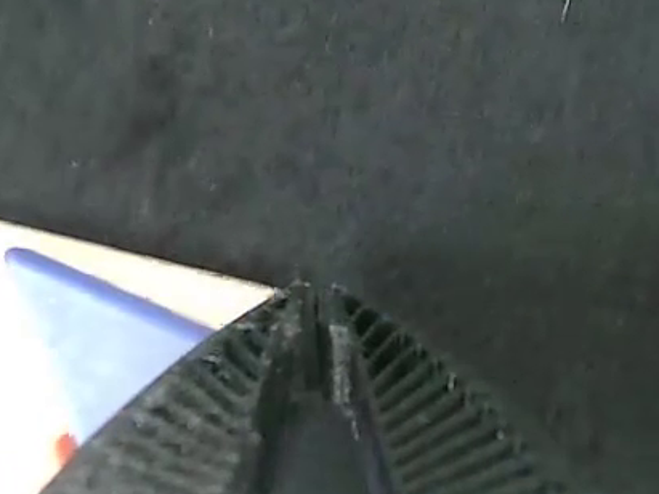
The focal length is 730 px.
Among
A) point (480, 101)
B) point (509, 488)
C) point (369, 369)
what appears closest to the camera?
point (509, 488)

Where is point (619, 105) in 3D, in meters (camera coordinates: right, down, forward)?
(0.052, -0.026, 0.128)

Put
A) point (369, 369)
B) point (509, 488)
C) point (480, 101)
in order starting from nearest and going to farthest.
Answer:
point (509, 488)
point (369, 369)
point (480, 101)

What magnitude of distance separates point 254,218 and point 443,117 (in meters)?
0.039

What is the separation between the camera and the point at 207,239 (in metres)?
0.135

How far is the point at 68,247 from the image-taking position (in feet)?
0.446

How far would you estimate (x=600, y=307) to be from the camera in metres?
0.132

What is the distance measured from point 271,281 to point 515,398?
5.0 centimetres

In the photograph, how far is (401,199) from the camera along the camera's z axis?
0.133 metres

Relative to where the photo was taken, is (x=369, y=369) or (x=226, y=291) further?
(x=226, y=291)

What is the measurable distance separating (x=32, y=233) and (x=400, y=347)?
7.1cm

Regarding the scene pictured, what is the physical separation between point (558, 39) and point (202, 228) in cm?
7.3

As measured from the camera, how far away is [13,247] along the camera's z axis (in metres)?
0.137

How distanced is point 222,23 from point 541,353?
84mm

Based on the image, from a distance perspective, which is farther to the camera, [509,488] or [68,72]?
[68,72]

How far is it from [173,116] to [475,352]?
70 millimetres

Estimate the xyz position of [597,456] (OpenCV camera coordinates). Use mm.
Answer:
(49, 39, 135)

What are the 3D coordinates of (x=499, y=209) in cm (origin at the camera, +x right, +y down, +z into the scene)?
(3.1, -0.7, 13.2)

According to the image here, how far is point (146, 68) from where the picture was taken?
13.3cm

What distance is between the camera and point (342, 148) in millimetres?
132

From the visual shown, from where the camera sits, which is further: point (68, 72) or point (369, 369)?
point (68, 72)

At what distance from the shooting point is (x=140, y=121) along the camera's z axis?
13.4cm

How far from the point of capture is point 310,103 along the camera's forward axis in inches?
5.20
